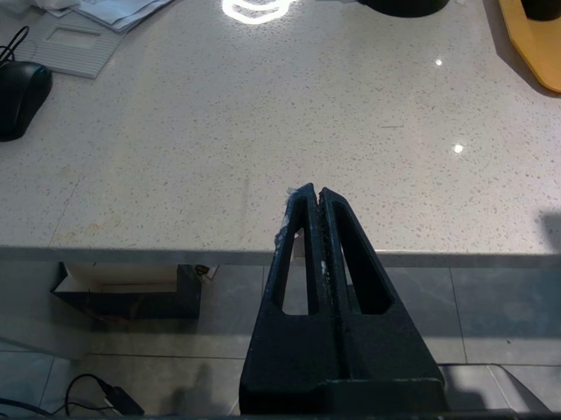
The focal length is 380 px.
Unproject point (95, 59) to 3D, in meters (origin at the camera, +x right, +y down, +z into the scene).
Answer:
(-0.237, -0.193, 0.487)

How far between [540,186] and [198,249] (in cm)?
35.4

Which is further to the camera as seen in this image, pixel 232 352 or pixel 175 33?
pixel 232 352

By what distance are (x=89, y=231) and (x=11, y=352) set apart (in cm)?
106.5

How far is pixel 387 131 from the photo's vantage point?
429 mm

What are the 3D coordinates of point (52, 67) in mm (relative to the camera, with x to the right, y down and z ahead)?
(-288, -180, 480)

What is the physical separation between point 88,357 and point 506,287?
1.295 metres

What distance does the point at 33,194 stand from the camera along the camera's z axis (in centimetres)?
39.6

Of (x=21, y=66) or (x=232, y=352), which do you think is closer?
(x=21, y=66)

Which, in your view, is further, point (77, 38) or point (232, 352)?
point (232, 352)

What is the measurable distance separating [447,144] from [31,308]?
996 mm

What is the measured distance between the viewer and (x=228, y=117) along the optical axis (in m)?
0.443

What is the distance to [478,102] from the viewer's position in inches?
17.67

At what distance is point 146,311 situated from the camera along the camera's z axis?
1.109m

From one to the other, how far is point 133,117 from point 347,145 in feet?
0.819

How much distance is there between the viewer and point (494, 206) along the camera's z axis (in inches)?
14.90

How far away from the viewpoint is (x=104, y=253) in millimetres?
367

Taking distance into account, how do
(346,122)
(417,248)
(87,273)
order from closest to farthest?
1. (417,248)
2. (346,122)
3. (87,273)

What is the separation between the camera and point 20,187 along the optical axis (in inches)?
15.74

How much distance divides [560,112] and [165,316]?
107.5 cm

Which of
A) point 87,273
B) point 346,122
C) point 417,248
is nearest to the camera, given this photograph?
point 417,248

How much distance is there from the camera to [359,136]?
1.399 ft

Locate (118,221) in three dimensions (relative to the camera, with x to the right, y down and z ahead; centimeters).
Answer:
(-16.1, 1.1, 37.9)
